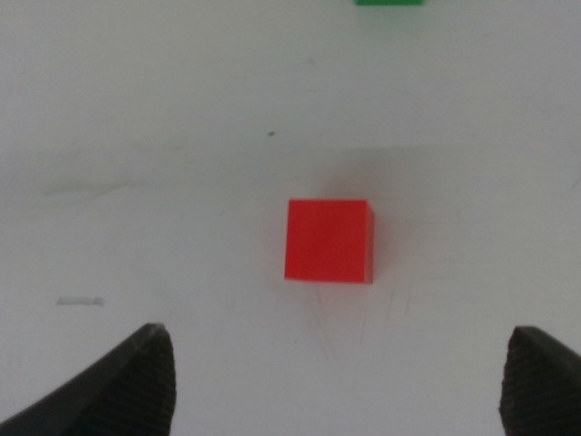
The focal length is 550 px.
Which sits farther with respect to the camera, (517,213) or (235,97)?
(235,97)

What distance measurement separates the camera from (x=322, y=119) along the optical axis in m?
0.398

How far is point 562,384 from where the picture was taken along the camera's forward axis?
0.092 m

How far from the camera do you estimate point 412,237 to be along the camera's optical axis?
0.371 m

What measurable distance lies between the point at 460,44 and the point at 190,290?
26.0 cm

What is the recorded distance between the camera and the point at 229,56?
1.380 feet

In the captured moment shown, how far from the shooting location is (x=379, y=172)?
0.382 m

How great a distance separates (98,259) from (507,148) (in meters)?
0.308

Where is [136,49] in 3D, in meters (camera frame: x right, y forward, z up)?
(-0.122, 0.439, 0.134)

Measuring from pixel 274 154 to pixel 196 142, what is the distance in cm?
6.2

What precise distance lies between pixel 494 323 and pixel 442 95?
15.9cm

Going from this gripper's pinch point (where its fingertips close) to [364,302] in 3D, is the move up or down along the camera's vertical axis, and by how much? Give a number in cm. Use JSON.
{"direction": "down", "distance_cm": 2.6}

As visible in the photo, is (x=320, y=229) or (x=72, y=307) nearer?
(x=320, y=229)

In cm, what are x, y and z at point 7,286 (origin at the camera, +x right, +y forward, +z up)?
(-22.2, 44.1, -5.4)

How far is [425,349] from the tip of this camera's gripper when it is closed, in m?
0.259

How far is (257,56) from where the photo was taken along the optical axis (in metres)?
0.416

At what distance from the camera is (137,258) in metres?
0.416

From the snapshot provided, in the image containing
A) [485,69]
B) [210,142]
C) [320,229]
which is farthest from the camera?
[210,142]

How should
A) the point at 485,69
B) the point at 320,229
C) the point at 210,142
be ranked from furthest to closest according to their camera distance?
the point at 210,142, the point at 485,69, the point at 320,229

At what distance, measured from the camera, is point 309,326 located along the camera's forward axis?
0.379 metres

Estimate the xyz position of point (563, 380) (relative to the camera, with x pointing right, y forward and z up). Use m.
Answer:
(0.046, 0.091, -0.027)

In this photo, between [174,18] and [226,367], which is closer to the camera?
[226,367]

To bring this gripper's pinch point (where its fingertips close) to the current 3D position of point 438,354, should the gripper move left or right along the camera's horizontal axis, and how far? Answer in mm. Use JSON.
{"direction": "right", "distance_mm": 87}

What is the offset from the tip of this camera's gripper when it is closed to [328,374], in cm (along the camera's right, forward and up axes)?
(1.5, 25.3, -7.5)

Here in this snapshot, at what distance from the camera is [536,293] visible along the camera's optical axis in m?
0.348

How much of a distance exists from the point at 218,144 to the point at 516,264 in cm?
22.6

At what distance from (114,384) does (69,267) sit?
1.205 ft
